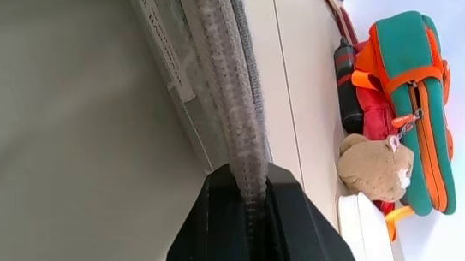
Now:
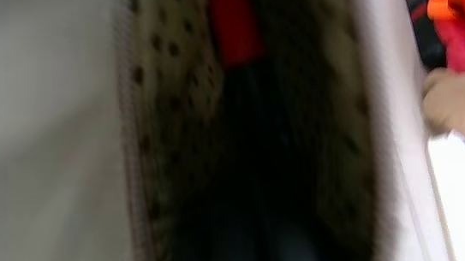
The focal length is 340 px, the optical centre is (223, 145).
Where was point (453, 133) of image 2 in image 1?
[361, 194]
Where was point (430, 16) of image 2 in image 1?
[353, 84]
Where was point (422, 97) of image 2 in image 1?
[339, 156]
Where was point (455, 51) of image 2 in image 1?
[370, 120]
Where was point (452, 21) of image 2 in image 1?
[370, 93]
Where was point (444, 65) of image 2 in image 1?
[361, 132]
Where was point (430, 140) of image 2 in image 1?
[341, 197]
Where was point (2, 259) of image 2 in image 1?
out of view
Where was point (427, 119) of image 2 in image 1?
[341, 177]
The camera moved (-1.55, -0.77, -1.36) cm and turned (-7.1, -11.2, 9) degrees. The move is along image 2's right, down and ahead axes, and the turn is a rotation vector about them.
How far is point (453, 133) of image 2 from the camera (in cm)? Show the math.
In image 1: (361, 194)
Lens distortion: small
With the camera's turn undone = (361, 194) rotated by (7.1, 11.2, -9) degrees = (448, 125)
Shift in y = 125 - 133 = -8 px, too small to triangulate
Depth by eye ~ 34.7 cm
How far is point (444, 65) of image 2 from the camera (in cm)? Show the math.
In image 1: (361, 132)
Lens distortion: small
With the camera's turn undone = (361, 132) rotated by (7.1, 11.2, -9) degrees = (442, 56)
Shift in y = 56 - 65 = -9 px, too small to triangulate
Depth by eye ~ 40.8 cm
